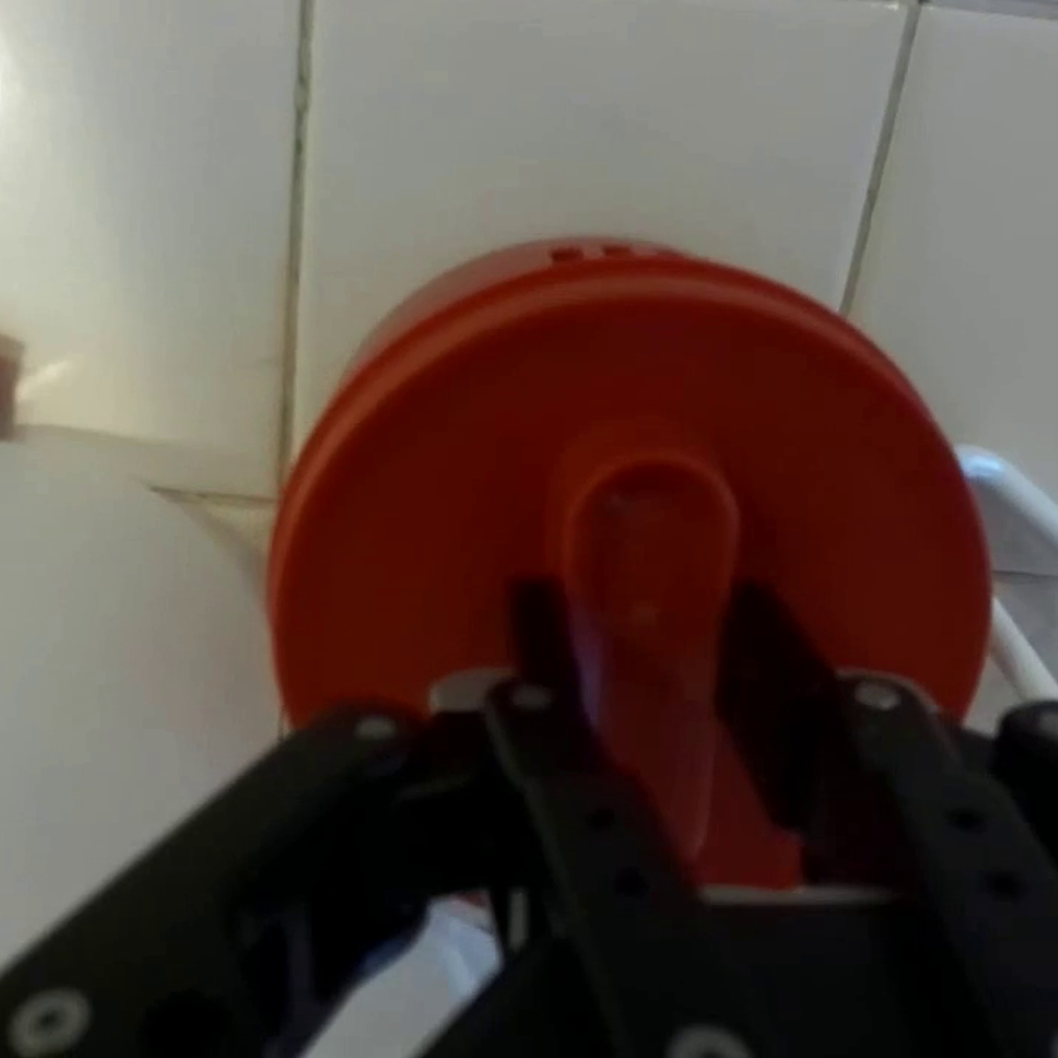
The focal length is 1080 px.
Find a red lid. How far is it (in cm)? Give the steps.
Pixel: (614, 423)
Endpoints: (322, 419), (977, 675)
Apparent size = √((977 - 322)² + (675 - 419)²) = 703 px
Real size ≈ 11.7 cm
Distance from the camera = focal length · real size / apparent size = 1080 · 11.7 / 703 = 18.0 cm
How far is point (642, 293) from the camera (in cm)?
15.7
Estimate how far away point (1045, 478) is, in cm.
23.3
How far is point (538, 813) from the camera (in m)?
0.098
